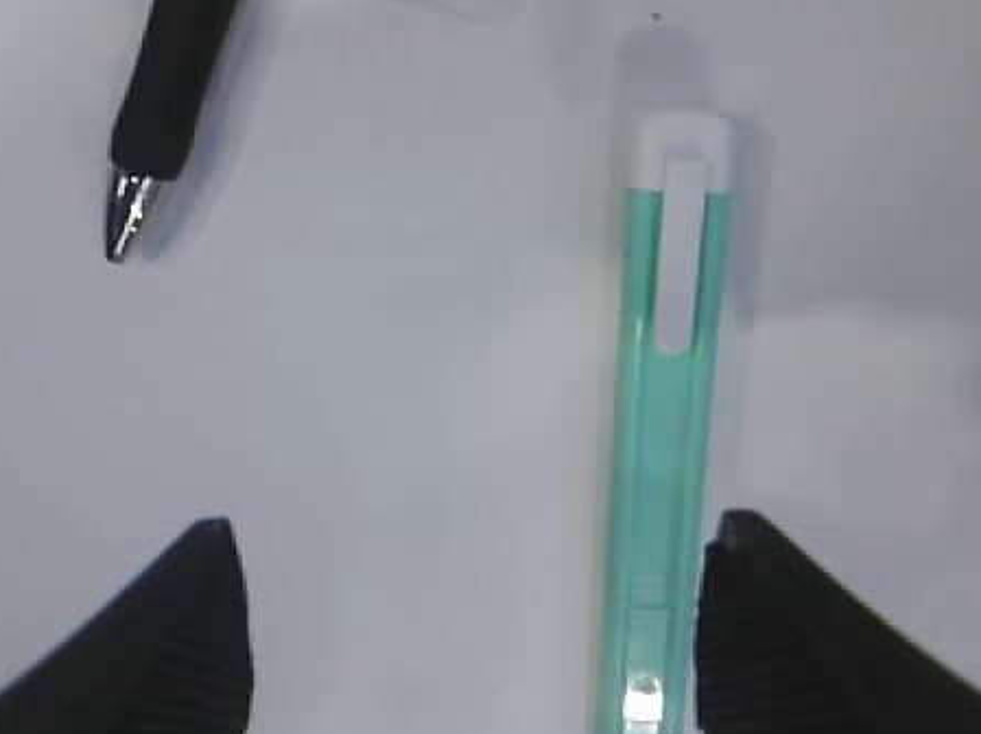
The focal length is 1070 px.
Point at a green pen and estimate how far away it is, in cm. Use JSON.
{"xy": [680, 193], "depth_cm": 16.0}
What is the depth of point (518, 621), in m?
0.193
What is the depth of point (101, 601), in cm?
19.5
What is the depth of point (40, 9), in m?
0.168
